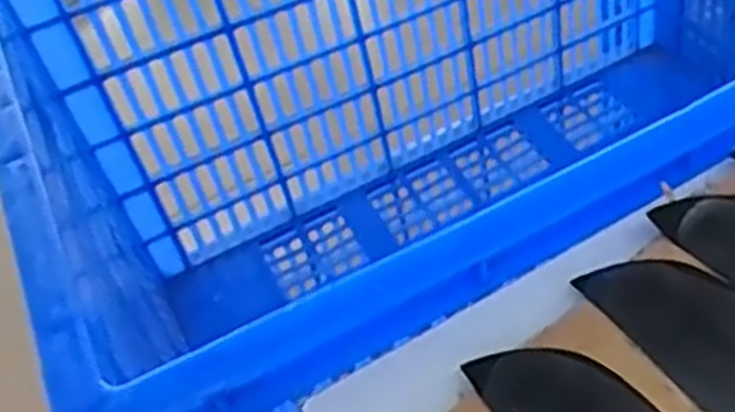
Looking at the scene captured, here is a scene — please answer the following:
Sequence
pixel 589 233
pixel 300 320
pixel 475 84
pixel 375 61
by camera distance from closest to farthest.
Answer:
pixel 300 320 < pixel 589 233 < pixel 375 61 < pixel 475 84

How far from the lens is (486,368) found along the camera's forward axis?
332 millimetres

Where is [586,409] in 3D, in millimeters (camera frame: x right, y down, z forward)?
(78, 72, 310)

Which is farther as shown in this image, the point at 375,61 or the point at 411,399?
the point at 375,61

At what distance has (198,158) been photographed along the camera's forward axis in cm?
82.6

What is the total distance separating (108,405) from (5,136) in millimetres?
166

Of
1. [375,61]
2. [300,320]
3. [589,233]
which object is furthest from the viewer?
[375,61]

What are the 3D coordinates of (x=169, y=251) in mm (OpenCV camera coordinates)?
(-187, 41, 884)

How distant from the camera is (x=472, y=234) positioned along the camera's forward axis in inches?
14.01

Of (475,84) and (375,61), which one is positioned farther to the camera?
(475,84)

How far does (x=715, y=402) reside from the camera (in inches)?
11.81

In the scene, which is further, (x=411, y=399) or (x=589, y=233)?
(x=589, y=233)

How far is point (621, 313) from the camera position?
334 mm

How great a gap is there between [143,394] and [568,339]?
0.507 feet

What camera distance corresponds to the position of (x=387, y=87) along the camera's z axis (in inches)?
34.37

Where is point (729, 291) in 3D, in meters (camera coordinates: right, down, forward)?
(0.141, 0.034, 0.329)

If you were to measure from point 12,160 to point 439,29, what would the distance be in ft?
1.678

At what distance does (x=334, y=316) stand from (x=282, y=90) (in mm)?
502

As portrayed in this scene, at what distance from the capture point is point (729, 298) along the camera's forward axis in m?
0.326

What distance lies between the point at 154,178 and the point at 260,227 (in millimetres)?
140

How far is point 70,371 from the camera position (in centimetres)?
33.7

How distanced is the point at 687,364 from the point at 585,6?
689 mm

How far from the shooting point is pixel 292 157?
0.875m
